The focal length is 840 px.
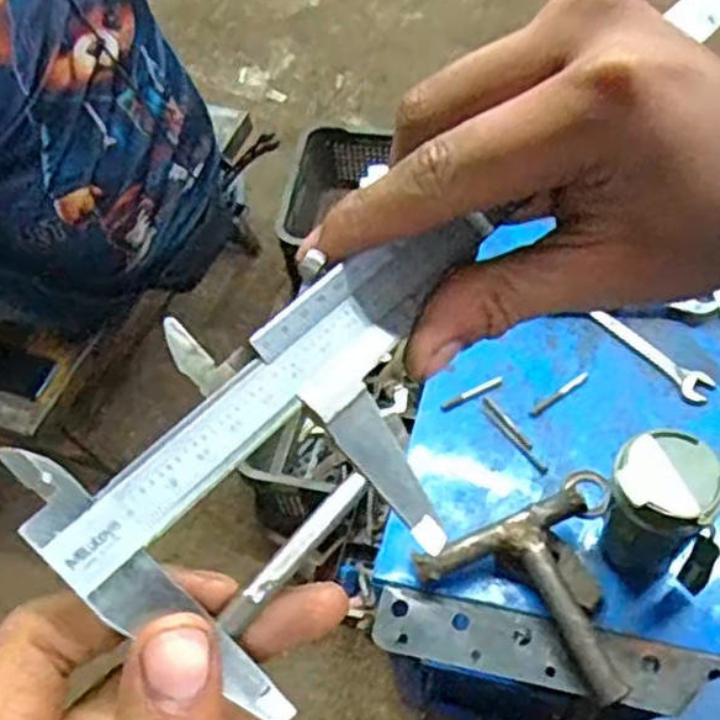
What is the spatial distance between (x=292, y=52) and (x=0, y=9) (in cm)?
118.3

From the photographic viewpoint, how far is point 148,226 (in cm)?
128.1

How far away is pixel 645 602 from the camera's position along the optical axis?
706 millimetres

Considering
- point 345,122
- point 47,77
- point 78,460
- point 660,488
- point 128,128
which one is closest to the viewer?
point 660,488

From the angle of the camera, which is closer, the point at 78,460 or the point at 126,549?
the point at 126,549

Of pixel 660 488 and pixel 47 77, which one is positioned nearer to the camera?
pixel 660 488

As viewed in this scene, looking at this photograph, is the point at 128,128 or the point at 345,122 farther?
the point at 345,122

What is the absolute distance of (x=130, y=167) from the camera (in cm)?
121.4

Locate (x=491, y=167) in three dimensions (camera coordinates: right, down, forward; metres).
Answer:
(0.031, -0.045, 0.194)

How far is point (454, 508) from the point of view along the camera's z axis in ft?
2.599

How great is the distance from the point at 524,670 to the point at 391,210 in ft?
1.919

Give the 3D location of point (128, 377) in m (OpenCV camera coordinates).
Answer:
(-0.416, 0.033, 1.542)

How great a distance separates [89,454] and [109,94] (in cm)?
62.3

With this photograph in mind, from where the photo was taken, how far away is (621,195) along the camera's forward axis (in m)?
0.198

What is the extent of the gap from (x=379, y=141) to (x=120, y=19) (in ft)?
2.415

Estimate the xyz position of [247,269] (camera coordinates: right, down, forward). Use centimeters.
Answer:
(-23.8, -19.2, 180.5)

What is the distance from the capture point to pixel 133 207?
4.085 ft

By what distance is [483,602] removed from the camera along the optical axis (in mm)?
728

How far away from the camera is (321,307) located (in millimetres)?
211

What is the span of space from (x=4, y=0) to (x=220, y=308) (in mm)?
800

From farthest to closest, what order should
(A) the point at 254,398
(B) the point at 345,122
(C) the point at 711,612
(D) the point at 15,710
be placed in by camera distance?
(B) the point at 345,122 → (C) the point at 711,612 → (A) the point at 254,398 → (D) the point at 15,710

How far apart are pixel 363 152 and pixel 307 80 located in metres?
0.416

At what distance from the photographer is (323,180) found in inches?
70.28
